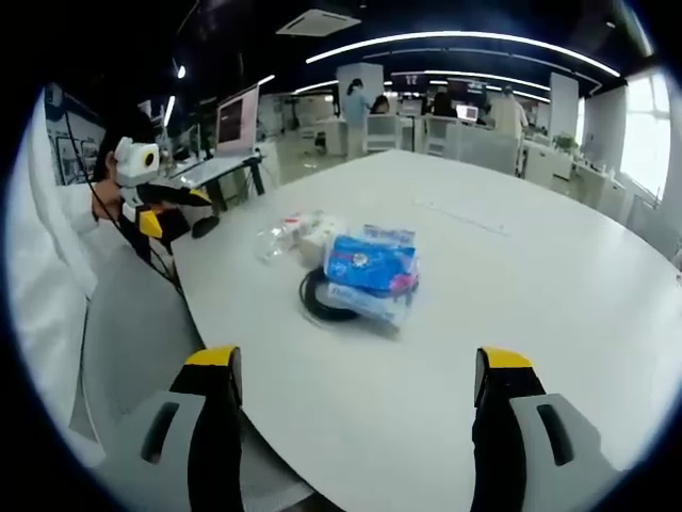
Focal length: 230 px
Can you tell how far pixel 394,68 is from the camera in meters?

approximately 4.139 metres

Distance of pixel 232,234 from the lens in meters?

approximately 0.528 metres

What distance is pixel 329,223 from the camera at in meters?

approximately 0.411 metres

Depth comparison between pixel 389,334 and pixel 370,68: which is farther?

pixel 370,68

